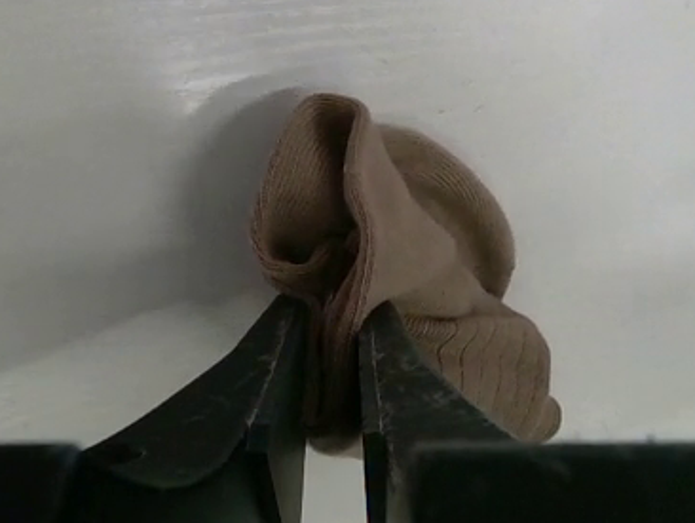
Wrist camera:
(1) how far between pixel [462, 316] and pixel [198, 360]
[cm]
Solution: 5.9 centimetres.
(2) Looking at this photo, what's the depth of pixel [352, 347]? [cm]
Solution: 12.6 centimetres.
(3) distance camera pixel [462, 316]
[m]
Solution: 0.160 metres.
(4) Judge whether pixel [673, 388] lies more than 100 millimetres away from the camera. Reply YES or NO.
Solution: YES.
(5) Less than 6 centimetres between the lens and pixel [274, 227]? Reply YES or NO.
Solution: NO.
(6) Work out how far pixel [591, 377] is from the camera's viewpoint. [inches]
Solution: 9.5 inches.
